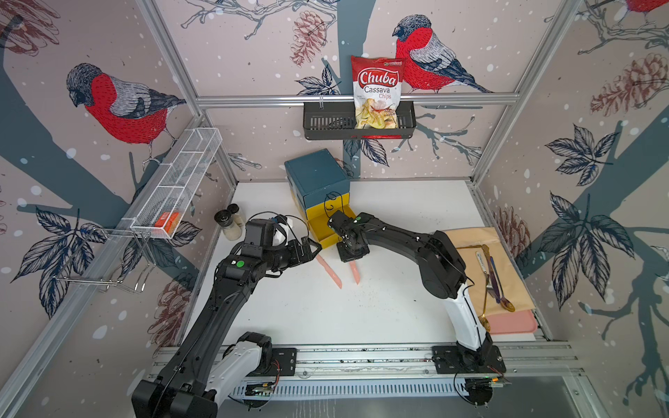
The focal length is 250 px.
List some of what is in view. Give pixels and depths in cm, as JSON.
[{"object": "black cap shaker bottle", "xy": [224, 217], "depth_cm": 94.9}]
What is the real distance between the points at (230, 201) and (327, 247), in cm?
54.2
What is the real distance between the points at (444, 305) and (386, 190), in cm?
69.4
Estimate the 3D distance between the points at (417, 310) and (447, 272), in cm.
36.8
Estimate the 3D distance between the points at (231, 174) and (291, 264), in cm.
74.6
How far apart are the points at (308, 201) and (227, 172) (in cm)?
54.4
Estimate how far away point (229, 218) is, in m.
0.95
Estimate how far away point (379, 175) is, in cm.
125.9
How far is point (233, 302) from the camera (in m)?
0.47
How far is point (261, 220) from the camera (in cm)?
62.1
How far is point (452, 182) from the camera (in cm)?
122.4
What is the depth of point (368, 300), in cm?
86.7
